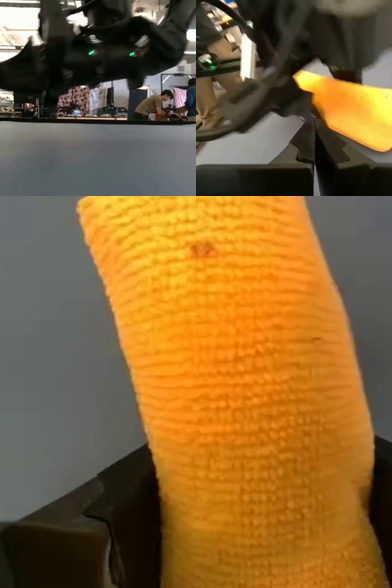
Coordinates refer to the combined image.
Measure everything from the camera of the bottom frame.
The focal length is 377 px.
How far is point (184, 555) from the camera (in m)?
0.077
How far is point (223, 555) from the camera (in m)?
0.074
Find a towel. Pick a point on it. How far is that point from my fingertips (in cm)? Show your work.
Where the fingertips would meet: pixel (264, 449), depth ~ 11.0 cm
Towel: pixel (239, 344), depth ~ 6.9 cm
Forward = object depth - fingertip depth = 6.9 - 11.0 = -4.1 cm
Right of the fingertips ~ -0.8 cm
Down from the fingertips ~ -2.6 cm
Total distance = sqrt(forward**2 + right**2 + down**2) = sqrt((-4.1)**2 + (-0.8)**2 + (-2.6)**2) = 4.9 cm
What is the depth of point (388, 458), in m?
0.084
